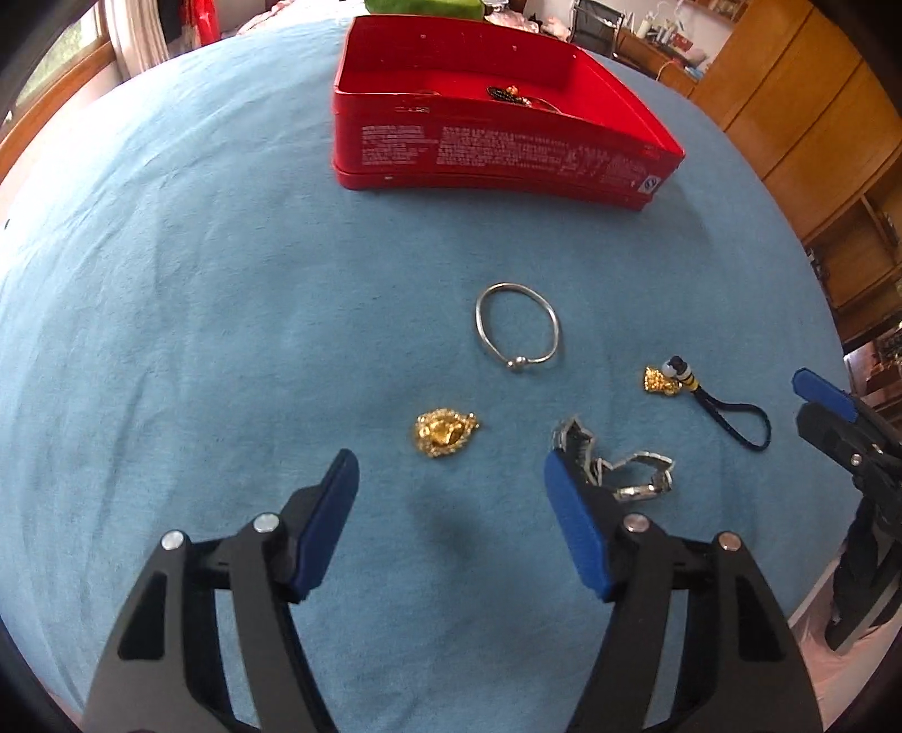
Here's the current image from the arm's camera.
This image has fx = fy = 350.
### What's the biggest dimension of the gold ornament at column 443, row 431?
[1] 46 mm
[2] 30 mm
[2] 30 mm

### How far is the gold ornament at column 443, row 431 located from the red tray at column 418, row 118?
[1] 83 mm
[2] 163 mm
[2] 163 mm

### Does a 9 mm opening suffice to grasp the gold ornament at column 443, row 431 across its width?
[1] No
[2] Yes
[1] No

